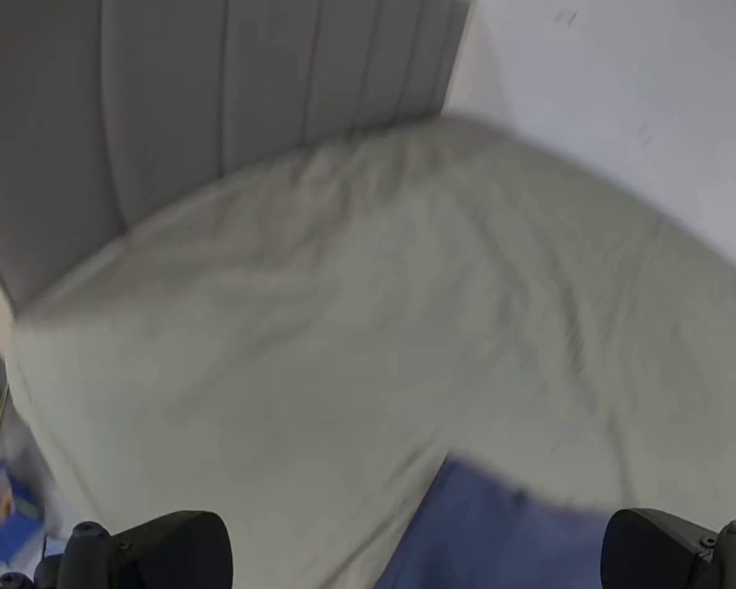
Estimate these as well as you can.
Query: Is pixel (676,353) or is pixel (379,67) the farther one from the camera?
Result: I'd go with pixel (379,67).
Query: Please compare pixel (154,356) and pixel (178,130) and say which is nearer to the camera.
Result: pixel (154,356)
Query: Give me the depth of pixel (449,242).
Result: About 42 cm.
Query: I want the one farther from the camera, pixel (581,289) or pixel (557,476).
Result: Pixel (581,289) is the farther one.
